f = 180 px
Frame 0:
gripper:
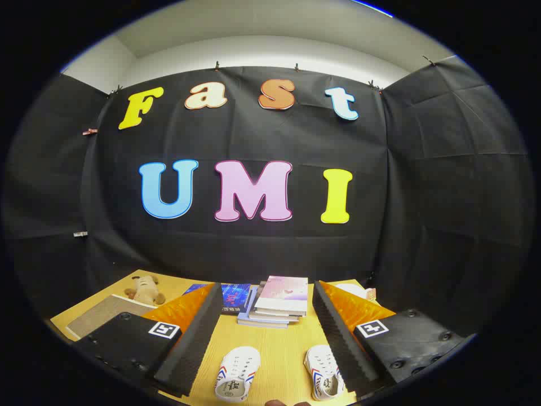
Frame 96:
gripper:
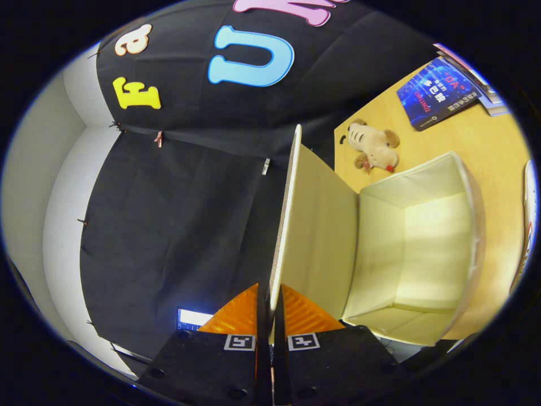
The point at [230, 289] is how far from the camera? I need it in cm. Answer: 83.7
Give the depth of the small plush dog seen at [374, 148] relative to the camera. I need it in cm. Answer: 44.2
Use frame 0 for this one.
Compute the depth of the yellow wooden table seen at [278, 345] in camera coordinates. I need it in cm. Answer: 37.3
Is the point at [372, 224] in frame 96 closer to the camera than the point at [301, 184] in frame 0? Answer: Yes.
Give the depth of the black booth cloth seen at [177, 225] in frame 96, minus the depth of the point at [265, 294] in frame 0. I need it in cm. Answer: 32.4
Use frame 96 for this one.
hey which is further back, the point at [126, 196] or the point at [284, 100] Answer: point at [126, 196]
